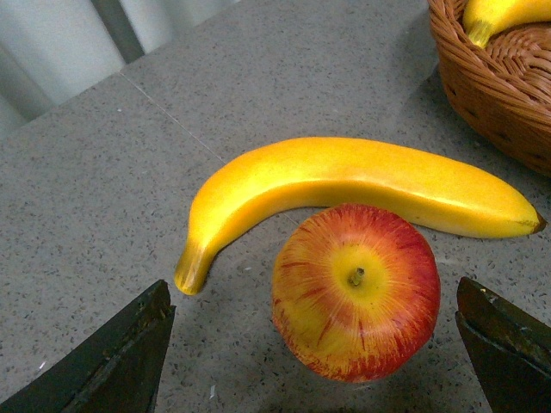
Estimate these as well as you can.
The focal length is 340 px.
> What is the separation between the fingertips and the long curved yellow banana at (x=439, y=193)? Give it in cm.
11.0 cm
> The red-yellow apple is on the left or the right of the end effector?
Right
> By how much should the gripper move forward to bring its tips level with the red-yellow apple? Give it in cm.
2.0 cm
